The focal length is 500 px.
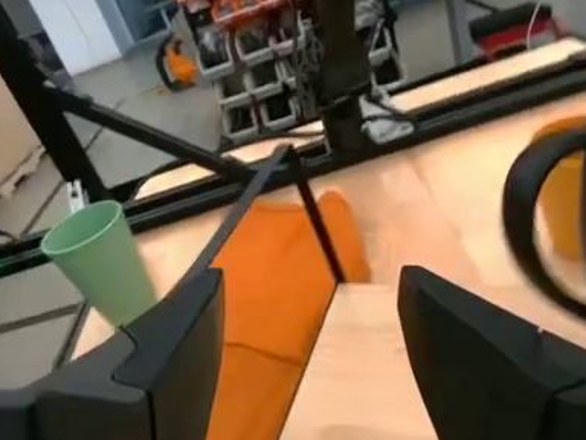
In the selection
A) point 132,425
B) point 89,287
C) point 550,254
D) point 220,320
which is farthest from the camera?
point 89,287

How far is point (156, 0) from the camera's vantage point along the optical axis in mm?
5021

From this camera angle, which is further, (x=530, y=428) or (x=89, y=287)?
(x=89, y=287)

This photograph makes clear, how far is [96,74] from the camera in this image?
5180 mm

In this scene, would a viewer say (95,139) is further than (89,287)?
Yes

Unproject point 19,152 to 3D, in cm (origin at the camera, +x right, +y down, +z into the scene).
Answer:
(-234.2, -57.8, 404.3)

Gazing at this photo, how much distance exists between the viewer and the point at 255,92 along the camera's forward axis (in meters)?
2.189

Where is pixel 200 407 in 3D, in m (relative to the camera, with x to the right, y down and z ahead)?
(-0.016, 0.031, 0.083)

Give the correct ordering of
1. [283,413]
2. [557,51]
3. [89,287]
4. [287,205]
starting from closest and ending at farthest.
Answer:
[283,413]
[89,287]
[287,205]
[557,51]

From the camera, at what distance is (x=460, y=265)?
0.454 meters

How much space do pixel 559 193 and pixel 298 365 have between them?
0.247 metres

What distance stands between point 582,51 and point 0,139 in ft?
13.937

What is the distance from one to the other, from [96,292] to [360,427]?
1.005 ft

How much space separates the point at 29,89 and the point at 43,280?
228.2 centimetres

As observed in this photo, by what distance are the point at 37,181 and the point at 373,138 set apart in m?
3.911

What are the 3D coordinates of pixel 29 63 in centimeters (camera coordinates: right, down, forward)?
(-31.7, -18.8, 56.5)

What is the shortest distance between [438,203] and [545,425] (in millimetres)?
496

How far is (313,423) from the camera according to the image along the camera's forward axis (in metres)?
0.316

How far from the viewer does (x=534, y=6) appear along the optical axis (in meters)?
2.363

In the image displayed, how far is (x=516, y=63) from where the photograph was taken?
73.8 cm

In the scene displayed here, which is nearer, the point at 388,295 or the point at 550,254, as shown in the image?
the point at 388,295

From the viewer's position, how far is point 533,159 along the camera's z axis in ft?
0.550

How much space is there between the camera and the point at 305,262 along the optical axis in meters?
0.516
